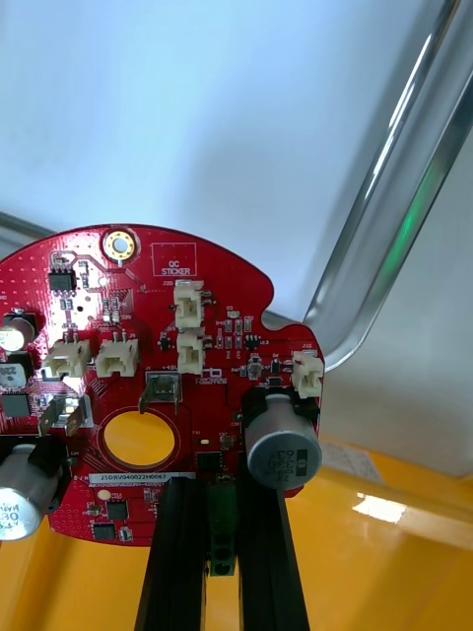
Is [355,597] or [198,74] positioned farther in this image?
[355,597]

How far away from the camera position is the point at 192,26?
177 millimetres

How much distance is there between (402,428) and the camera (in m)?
0.24

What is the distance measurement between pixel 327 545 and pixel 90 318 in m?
0.26

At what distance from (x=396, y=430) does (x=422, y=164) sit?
162 millimetres

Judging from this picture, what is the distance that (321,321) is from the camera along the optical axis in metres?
0.21

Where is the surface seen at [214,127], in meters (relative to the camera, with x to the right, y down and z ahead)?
(-0.006, -0.088, 0.189)

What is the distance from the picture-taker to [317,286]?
0.699ft

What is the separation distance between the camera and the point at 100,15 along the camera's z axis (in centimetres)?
17.4

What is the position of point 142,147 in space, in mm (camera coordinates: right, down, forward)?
(-42, -78, 191)

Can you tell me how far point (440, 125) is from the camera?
0.17 meters

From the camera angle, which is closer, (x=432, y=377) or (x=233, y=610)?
(x=432, y=377)

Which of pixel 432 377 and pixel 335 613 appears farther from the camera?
pixel 335 613

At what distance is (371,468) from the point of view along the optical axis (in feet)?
0.70

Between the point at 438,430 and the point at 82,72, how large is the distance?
0.29 meters

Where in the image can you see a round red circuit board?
(148, 376)

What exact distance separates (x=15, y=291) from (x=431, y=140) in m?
0.18

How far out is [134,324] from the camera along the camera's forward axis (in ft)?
0.30
